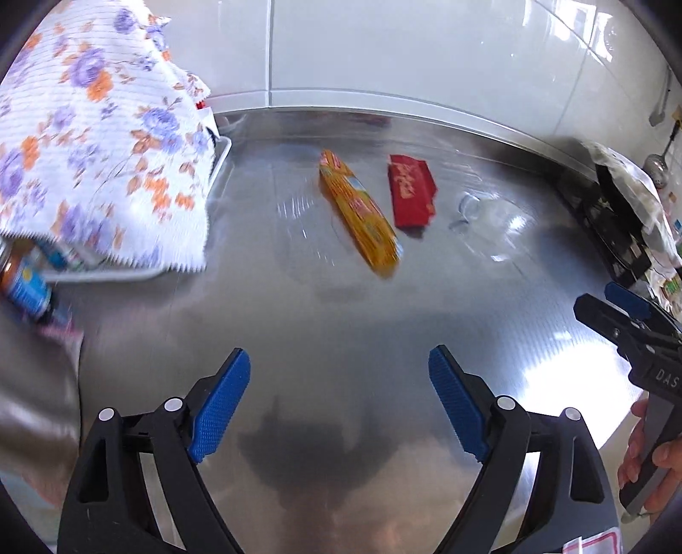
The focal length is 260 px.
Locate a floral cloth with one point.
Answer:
(98,154)

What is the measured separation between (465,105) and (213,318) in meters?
0.485

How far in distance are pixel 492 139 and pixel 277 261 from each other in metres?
0.463

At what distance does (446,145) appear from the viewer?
40.0 centimetres

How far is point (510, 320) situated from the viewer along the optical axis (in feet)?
0.704

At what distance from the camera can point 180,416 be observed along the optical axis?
0.062 metres

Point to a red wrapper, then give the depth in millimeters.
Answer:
(411, 192), 281 millimeters

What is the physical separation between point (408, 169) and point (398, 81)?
6.44 inches

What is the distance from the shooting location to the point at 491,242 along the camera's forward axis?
0.274m

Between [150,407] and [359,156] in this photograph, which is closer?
[150,407]

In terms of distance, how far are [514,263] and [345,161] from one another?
0.837 feet

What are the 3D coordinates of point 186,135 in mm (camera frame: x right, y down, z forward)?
(-150, -142, 196)

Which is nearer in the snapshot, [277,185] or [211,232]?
[211,232]

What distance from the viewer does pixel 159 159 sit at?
0.578 feet

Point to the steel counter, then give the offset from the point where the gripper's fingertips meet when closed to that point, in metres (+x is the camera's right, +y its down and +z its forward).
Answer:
(341,324), offset (0.002, 0.000, 0.068)

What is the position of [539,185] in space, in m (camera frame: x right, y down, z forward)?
(0.426, -0.201, 0.409)

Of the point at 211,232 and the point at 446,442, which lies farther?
the point at 211,232

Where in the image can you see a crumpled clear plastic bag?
[486,217]

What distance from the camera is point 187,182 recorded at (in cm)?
21.0

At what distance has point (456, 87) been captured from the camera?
31.2 centimetres

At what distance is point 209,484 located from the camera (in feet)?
0.387

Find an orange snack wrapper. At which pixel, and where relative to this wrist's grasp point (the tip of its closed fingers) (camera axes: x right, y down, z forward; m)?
[360, 217], offset (0.020, -0.093, 0.109)
